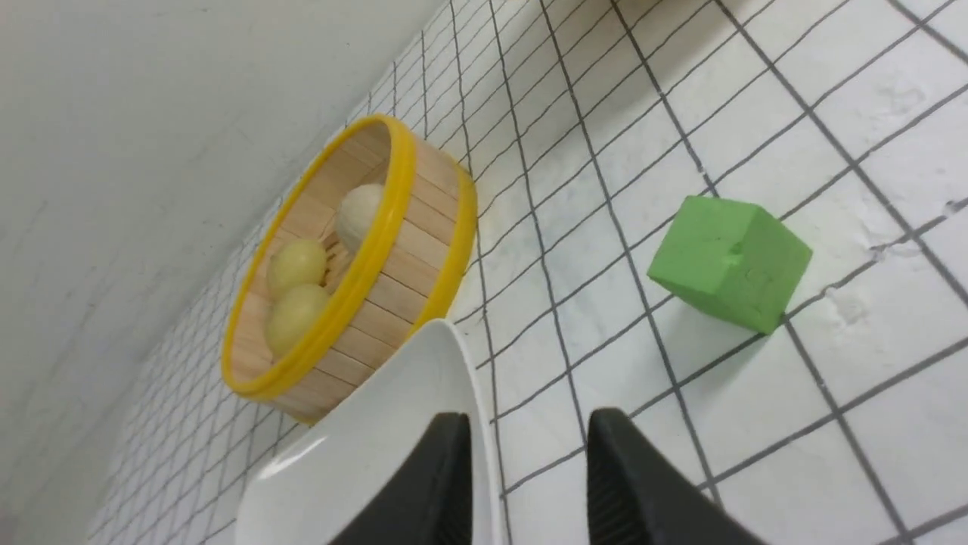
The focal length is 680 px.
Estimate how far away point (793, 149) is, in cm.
27.6
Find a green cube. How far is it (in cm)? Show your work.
Position in the image: (730, 260)
Edges: (669, 228), (793, 289)
Size in the image = sqrt((793 - 669)^2 + (289 - 228)^2) = 138 px
Real size: about 4.8 cm
Depth = focal length * real size / size in the image = 680 * 4.8 / 138 = 23.7 cm
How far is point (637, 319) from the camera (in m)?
0.300
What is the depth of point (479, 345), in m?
0.388
